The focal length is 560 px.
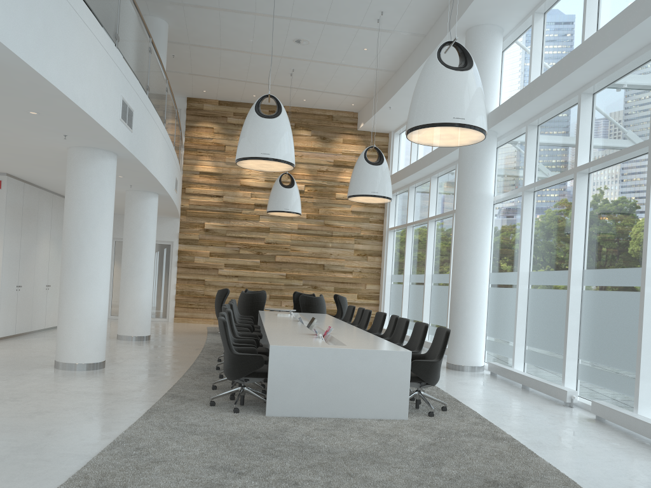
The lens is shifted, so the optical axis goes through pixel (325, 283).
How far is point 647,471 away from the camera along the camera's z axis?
15.4ft

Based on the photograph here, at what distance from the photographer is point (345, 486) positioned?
388 centimetres

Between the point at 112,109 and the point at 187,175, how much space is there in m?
9.92

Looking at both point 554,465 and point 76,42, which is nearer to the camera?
point 554,465

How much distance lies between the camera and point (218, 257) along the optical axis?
1687 cm

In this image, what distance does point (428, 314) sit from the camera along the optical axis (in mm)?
13998

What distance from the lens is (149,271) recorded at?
11.7 metres

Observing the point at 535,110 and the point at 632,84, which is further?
the point at 535,110

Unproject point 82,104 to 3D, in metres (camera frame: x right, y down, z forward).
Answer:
(-2.58, -1.90, 5.99)

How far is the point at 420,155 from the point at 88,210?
32.2ft

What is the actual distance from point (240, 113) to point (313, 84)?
9.48ft

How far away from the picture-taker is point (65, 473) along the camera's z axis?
385 cm

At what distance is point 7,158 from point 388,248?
10696 millimetres

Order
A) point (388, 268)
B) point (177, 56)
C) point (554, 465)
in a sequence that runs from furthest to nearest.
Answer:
point (388, 268), point (177, 56), point (554, 465)

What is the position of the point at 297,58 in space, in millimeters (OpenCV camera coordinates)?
(-671, -5318, 13363)

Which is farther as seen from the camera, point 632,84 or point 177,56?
point 177,56

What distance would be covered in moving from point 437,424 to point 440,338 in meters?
1.08

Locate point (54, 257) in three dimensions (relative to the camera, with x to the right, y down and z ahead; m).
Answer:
(-6.15, -0.59, 12.81)

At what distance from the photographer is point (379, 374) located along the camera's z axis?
5923mm

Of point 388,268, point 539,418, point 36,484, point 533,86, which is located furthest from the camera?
point 388,268

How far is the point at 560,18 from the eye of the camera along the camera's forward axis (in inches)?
345

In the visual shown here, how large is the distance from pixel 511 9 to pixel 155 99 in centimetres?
621

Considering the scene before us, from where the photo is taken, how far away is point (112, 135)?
23.1ft
